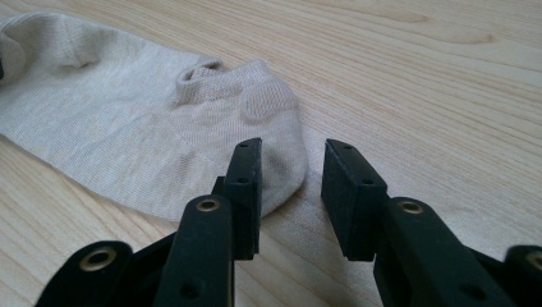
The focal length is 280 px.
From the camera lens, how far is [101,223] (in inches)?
4.47

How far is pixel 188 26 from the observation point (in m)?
0.17

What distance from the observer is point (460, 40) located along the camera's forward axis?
0.464 ft

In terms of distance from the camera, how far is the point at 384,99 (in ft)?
0.42

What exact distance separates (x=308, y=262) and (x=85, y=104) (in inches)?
4.98

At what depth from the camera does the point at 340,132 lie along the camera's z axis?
122mm

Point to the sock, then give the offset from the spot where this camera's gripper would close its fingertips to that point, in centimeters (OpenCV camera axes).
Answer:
(128, 120), offset (-7.1, -2.1, 1.0)

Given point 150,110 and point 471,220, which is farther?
point 150,110

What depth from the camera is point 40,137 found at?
127 millimetres

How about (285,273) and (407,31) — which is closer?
(285,273)

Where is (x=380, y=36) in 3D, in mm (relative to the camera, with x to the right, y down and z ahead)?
(59, -63, 148)

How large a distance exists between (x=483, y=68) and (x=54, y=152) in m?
0.20

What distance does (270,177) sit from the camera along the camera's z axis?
0.329ft

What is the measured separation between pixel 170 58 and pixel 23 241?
105mm

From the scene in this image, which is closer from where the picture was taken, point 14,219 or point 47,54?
point 14,219

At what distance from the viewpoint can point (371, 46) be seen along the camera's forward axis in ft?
0.48

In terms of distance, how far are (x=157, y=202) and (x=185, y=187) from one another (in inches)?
0.45

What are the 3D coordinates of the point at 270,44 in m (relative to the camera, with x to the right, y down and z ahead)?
(0.000, -0.061, 0.154)
